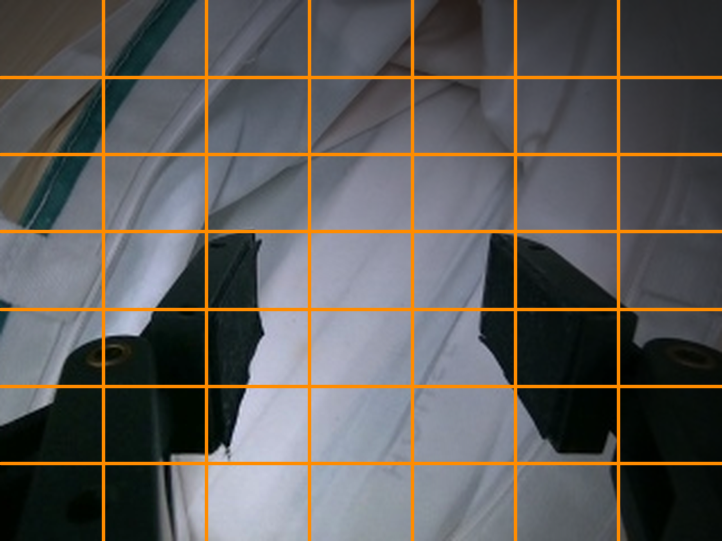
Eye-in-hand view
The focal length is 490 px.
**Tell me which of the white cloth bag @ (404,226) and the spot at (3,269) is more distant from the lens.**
It would be the white cloth bag @ (404,226).

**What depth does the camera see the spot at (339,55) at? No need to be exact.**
Roughly 0.21 m from the viewpoint.

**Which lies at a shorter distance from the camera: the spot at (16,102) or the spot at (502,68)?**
I'd say the spot at (502,68).

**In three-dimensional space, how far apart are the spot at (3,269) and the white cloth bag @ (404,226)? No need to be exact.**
Just about 0.15 m.

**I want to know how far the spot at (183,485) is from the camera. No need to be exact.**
The spot at (183,485) sits about 0.20 m away.

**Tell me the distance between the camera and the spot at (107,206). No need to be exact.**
Approximately 0.17 m.

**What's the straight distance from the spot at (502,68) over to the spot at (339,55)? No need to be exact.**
Close to 0.07 m.

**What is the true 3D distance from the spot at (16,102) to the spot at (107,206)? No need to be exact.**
0.15 m or so.

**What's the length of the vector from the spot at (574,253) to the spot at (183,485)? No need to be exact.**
approx 0.18 m

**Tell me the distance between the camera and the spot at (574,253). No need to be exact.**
I'd say 0.18 m.

